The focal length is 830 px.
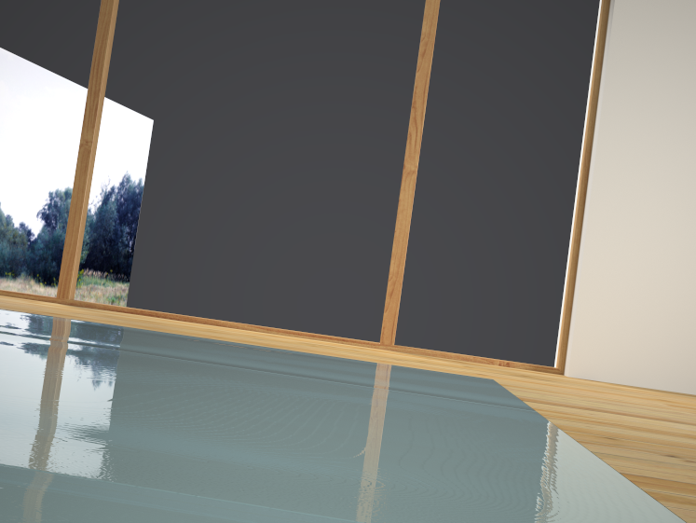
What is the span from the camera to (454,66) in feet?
15.4

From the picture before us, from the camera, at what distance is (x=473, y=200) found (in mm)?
4623

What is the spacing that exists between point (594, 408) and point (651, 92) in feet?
8.09

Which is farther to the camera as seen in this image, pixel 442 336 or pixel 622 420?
pixel 442 336

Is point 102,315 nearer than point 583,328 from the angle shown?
Yes

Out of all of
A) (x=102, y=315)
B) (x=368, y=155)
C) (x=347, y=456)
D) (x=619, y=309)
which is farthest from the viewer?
(x=368, y=155)

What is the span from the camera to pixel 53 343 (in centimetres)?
224

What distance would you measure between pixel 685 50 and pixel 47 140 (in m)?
3.60

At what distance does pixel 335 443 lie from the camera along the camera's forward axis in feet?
4.13

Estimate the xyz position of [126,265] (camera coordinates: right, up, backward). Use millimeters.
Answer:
(-1278, -21, -4737)

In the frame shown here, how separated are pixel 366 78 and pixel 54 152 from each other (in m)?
1.87

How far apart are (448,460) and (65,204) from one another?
13.2 ft

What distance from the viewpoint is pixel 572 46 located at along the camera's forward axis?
4.64 m

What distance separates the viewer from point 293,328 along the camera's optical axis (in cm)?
465

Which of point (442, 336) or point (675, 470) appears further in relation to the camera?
point (442, 336)

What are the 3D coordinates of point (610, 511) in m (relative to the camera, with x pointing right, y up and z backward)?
(0.33, -0.31, -1.04)

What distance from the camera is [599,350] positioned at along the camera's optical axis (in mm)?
4377

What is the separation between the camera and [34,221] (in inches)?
189

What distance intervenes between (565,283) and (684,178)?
2.71ft

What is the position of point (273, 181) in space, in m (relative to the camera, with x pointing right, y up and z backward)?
(-0.43, 0.46, -4.71)

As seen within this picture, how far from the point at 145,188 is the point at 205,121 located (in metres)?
0.52

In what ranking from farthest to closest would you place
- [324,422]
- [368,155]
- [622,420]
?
[368,155], [622,420], [324,422]

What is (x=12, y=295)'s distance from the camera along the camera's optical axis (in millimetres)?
4751
